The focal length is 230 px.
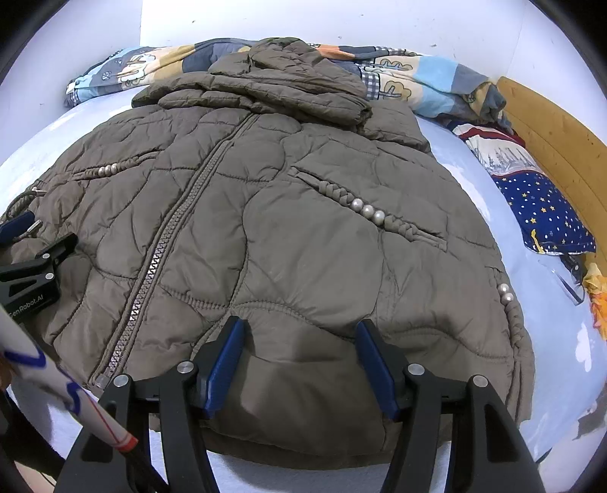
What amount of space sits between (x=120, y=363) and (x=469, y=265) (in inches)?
8.85

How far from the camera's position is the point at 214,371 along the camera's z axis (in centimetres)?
6.9

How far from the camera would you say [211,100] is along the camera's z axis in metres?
0.233

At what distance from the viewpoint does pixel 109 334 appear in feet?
0.283

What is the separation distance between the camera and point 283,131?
0.221 meters

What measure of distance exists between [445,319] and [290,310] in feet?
0.296

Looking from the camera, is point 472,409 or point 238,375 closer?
point 472,409

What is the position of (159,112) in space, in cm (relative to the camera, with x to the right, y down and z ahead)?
(-18.9, -20.1, 22.4)

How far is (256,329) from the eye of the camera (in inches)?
4.07

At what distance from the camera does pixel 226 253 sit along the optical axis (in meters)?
0.124

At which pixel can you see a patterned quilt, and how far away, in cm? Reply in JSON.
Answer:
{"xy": [417, 80], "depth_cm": 46.1}

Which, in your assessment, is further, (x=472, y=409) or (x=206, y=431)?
(x=206, y=431)

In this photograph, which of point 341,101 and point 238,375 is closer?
point 238,375

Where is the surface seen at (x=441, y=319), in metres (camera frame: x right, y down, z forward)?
(0.082, 0.034, 0.115)

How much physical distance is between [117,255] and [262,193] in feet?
0.346

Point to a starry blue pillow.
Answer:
(542,212)

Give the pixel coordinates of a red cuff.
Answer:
(126,442)

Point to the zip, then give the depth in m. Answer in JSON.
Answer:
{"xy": [162, 242], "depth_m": 0.120}

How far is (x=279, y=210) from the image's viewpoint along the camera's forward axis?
14.7 cm

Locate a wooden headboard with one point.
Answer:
(558, 140)

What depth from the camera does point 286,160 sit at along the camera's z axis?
0.602 feet

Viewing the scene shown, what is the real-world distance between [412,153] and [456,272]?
0.185m
